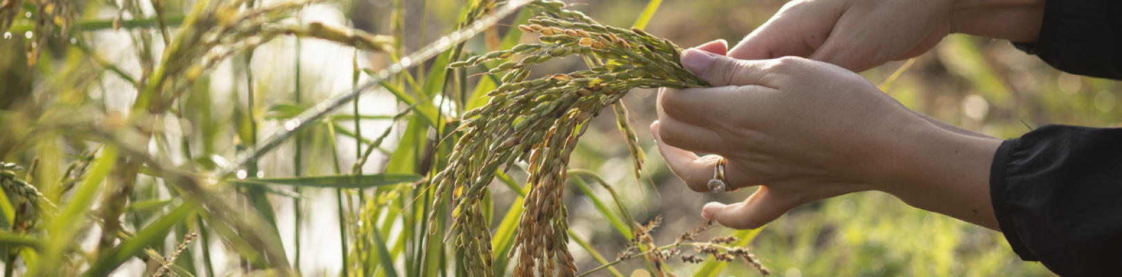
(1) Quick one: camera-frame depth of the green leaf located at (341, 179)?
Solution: 498 mm.
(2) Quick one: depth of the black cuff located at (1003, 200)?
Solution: 476 mm.
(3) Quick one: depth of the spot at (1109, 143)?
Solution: 473 mm.
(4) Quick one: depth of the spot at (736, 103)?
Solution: 520 mm.
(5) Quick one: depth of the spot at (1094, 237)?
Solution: 451 mm.
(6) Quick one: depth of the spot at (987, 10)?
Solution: 665 mm.
